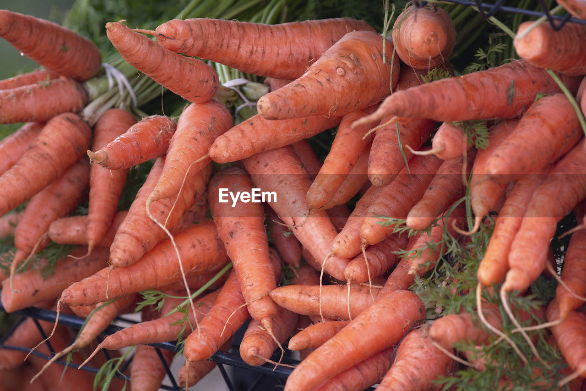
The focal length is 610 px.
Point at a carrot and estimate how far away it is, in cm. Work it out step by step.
Pixel: (259, 43)
Edge pixels: (157, 41), (374, 30)
Apparent size = √((374 − 157)² + (41 − 30)²) = 217 px
Real size ≈ 15.0 cm
Distance = focal length × real size / apparent size = 610 × 15.0 / 217 = 42.2 cm
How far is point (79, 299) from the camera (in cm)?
40.7
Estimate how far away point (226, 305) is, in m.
0.420
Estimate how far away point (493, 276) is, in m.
0.314
